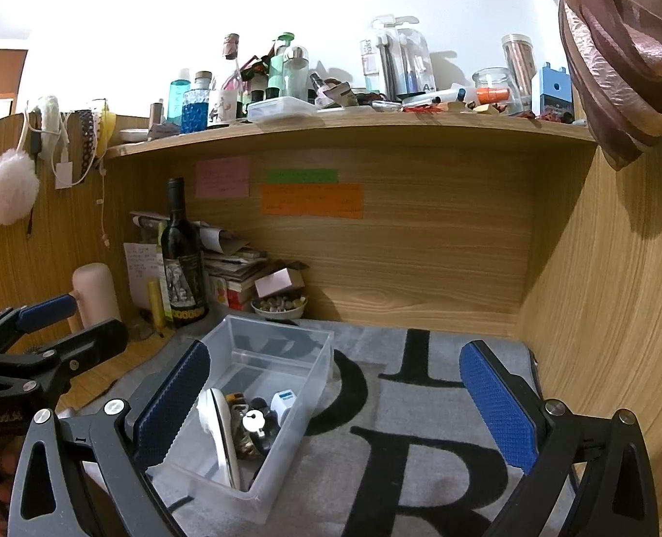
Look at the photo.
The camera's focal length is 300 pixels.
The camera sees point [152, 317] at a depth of 56.9 cm.
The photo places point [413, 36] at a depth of 38.0 cm.
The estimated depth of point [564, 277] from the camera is 31.1 cm.
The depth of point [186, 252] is 46.0 cm.
